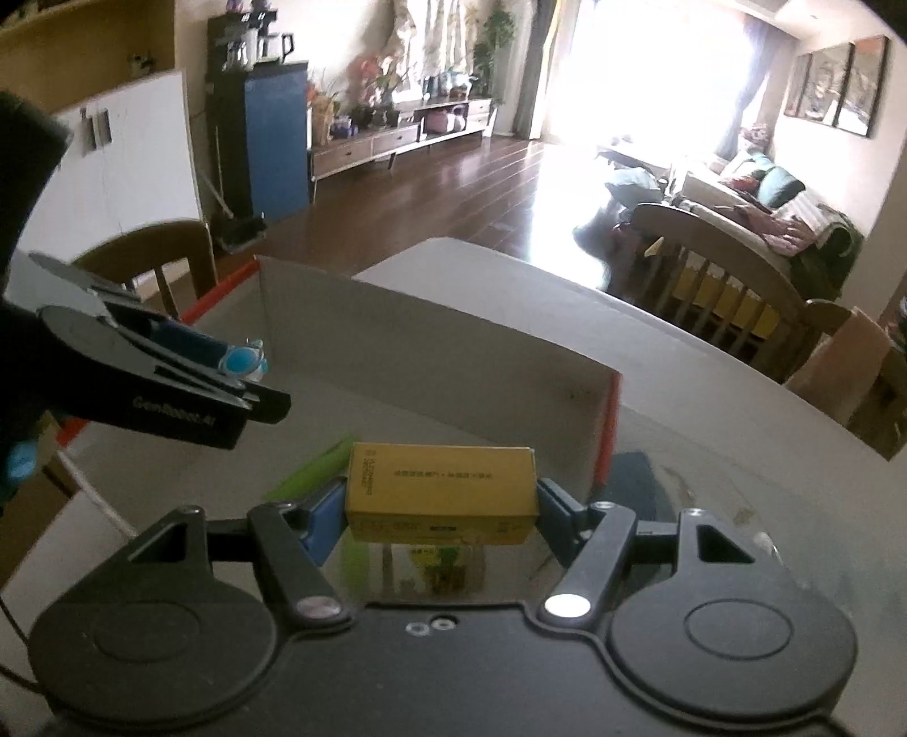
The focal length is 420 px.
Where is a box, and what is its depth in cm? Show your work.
Pixel: (417, 495)
Edges: (347, 492), (536, 498)
Apparent size = √((536 − 347)² + (498 − 492)²) = 189 px
Real size ≈ 6.1 cm
Depth = focal length × real size ÷ apparent size = 420 × 6.1 ÷ 189 = 13.6 cm
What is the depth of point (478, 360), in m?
0.29
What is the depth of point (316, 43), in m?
1.91
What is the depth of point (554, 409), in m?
0.29
